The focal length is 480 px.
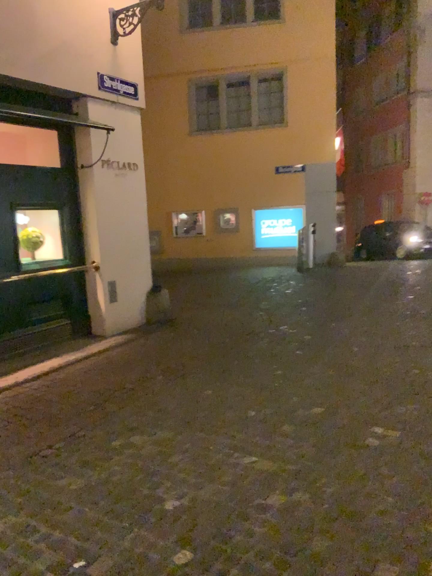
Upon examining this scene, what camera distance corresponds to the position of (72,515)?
2543 mm

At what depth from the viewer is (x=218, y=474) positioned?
2.82 meters

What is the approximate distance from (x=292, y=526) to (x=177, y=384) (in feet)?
7.33

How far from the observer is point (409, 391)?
3.86m

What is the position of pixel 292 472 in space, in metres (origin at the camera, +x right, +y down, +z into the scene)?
(0.45, 1.11, 2.79)

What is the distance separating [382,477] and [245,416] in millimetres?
1173

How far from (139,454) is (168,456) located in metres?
0.21

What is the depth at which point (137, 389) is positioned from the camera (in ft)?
14.3

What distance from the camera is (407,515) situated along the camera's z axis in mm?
2373

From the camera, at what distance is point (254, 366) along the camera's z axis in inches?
188

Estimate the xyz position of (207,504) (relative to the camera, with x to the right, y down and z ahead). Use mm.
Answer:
(-43, 1177, 2547)

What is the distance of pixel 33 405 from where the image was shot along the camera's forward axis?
4.14 meters

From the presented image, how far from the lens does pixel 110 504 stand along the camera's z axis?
261cm

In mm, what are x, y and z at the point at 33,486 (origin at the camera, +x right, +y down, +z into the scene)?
(-1083, 1220, 2873)

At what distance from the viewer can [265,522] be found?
2373 millimetres
